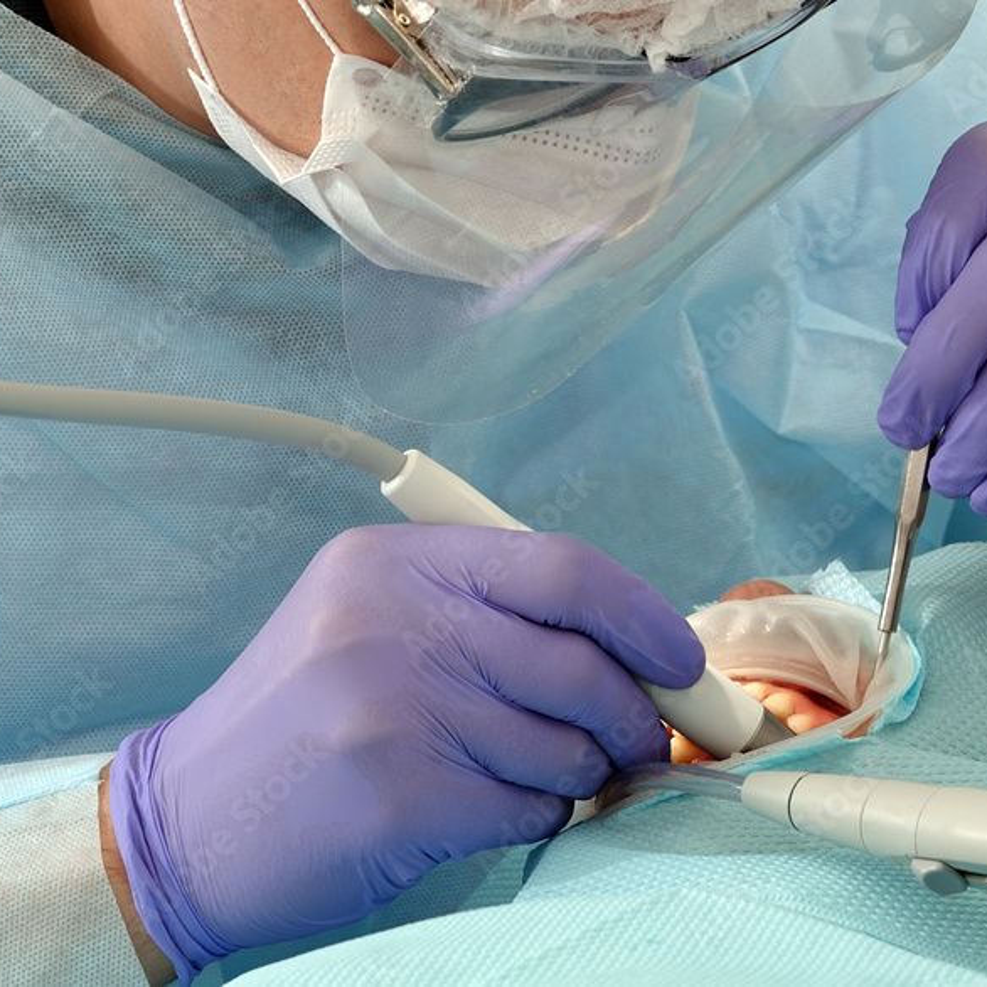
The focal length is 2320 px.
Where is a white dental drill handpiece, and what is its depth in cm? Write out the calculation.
Position in the image: (681, 709)
Opposite edges: (405, 467), (762, 746)
Span in the image = sqrt((762 - 405)^2 + (746 - 467)^2) = 453 px
Actual span ≈ 11.0 cm
Depth = focal length * actual span / span in the image = 2320 * 11.0 / 453 = 56.3 cm
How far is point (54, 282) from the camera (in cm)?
59.4
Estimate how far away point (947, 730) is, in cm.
57.8
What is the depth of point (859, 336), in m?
0.695
